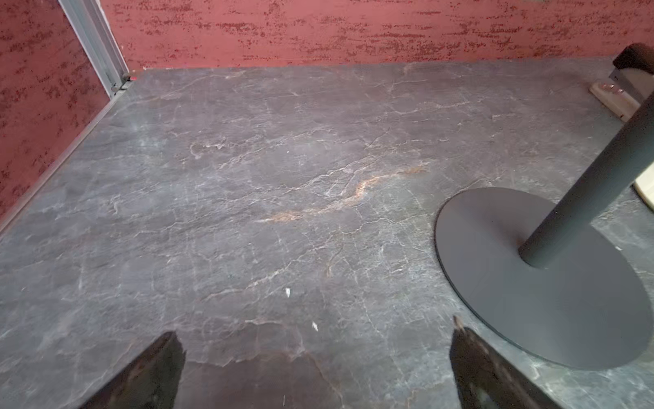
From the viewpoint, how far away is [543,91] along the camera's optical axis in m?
0.401

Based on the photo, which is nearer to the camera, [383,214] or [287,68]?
[383,214]

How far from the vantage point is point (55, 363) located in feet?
0.540

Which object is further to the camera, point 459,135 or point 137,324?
point 459,135

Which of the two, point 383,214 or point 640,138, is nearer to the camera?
point 640,138

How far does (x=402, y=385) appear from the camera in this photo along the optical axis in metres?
0.166

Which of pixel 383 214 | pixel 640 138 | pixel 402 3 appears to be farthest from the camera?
pixel 402 3

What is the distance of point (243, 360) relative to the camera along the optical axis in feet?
0.557

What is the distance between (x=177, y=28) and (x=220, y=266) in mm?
397

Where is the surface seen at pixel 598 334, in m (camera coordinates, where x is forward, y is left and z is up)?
(0.185, -0.171, -0.076)

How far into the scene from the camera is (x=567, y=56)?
483 millimetres

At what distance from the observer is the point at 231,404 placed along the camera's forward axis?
0.156 m

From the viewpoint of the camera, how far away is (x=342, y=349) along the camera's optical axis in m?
0.176

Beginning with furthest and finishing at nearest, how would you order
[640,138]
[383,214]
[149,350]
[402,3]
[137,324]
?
1. [402,3]
2. [383,214]
3. [137,324]
4. [640,138]
5. [149,350]

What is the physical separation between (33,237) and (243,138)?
19.8 cm

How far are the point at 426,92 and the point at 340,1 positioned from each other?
0.184 m

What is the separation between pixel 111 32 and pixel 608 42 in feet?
2.678

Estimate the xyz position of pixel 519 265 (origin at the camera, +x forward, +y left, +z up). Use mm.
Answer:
(215, -144, -42)

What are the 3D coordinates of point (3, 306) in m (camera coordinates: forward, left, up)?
(0.184, 0.222, -0.065)

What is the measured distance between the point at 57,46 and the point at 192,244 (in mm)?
370

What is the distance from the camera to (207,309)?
0.617 ft

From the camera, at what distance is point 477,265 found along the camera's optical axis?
0.214 m

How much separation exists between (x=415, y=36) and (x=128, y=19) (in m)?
0.454
